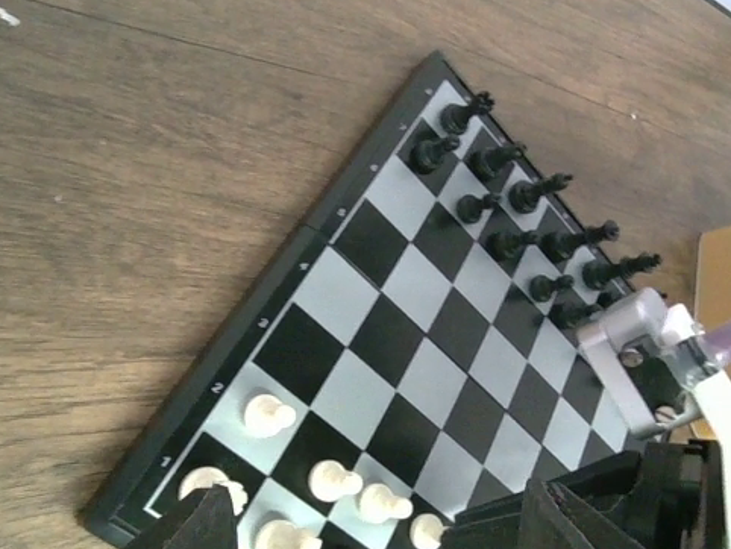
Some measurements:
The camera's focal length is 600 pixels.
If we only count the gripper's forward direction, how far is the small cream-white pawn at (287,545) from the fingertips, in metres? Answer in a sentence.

Along the tool axis, the small cream-white pawn at (287,545) sits beyond the tool tip by 0.083 m.

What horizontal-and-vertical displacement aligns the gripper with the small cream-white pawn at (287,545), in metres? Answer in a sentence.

In the wrist camera view, aligning the jaws with the small cream-white pawn at (287,545) takes a move of 0.032 m left and 0.095 m down.

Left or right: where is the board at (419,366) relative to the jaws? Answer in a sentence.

Aligning the TCP with the board at (419,366) requires a shift to the right.

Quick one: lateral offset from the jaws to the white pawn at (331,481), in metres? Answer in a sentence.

The horizontal offset in the image from the tool tip to the white pawn at (331,481) is 0.018 m left.

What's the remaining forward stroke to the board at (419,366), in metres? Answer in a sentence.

Ignoring sideways offset, the board at (419,366) is ahead of the fingertips along the approach axis by 0.169 m.

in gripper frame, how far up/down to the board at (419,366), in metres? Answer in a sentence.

In gripper coordinates, the vertical correction needed to align with the board at (419,366) is 0.072 m down.

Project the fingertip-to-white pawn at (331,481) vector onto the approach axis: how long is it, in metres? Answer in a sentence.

To be level with the white pawn at (331,481), the gripper must still advance 0.111 m.

